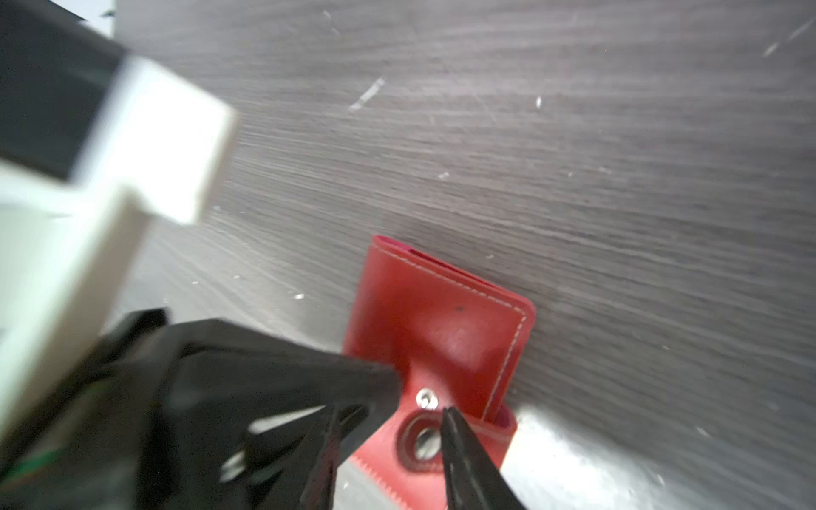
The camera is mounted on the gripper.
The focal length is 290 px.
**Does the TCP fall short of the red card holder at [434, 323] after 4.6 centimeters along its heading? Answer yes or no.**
No

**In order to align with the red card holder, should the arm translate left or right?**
It's right for the red card holder.

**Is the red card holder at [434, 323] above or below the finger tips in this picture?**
The red card holder at [434, 323] appears above the finger tips in the picture.

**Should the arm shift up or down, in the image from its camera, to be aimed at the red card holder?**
Nudge it up.

